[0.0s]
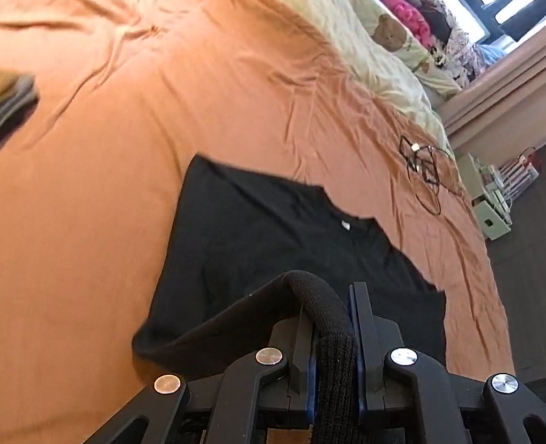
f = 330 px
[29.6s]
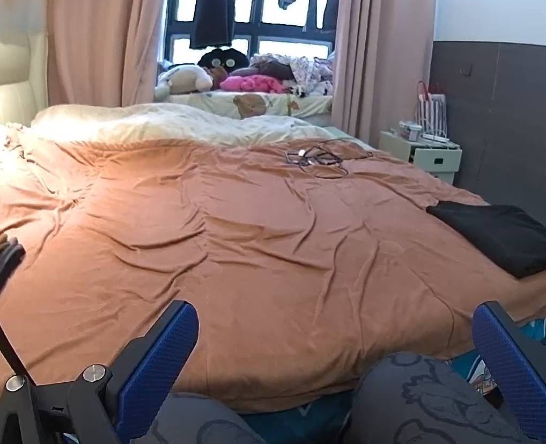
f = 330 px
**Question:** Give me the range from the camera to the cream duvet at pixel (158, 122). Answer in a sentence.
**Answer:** The cream duvet at pixel (158, 122) lies at roughly 125.7 centimetres from the camera.

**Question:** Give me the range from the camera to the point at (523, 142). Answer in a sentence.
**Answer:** The distance from the camera to the point at (523, 142) is 133.4 centimetres.

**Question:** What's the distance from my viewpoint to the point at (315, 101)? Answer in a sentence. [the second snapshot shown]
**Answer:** The photo places the point at (315, 101) at a depth of 201.5 centimetres.

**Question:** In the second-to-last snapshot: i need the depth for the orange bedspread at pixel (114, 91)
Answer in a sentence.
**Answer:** The distance between the lens and the orange bedspread at pixel (114, 91) is 43.2 centimetres.

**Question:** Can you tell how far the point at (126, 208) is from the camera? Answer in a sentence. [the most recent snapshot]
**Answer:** The estimated depth of the point at (126, 208) from the camera is 82.3 centimetres.

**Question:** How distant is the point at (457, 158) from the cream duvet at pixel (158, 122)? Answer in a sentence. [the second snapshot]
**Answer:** The real-world distance between the cream duvet at pixel (158, 122) and the point at (457, 158) is approximately 171.0 centimetres.

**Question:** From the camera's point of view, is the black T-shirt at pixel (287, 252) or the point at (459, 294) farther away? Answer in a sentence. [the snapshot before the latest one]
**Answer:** Of the point at (459, 294) and the black T-shirt at pixel (287, 252), the more distant from the viewpoint is the point at (459, 294).

